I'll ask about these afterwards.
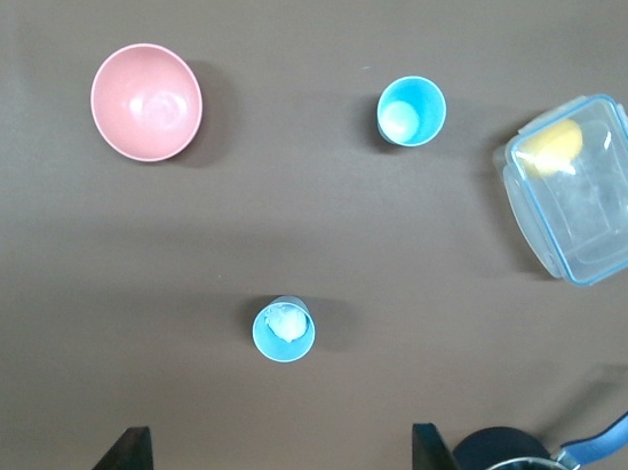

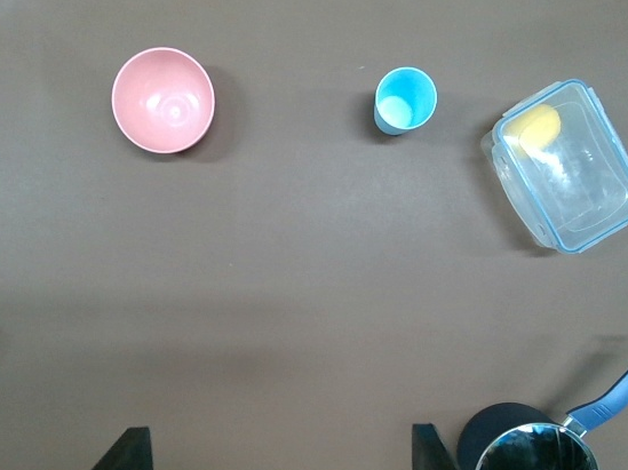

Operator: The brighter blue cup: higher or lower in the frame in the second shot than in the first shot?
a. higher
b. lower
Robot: a
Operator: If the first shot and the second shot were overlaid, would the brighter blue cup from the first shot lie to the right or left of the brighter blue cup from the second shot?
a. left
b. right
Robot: a
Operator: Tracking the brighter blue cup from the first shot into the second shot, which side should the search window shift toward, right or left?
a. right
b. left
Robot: a
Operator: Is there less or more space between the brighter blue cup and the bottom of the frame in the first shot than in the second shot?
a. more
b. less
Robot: b
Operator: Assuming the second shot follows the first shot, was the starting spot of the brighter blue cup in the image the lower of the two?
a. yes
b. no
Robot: a
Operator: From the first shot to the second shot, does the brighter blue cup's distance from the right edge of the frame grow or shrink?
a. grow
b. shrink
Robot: b
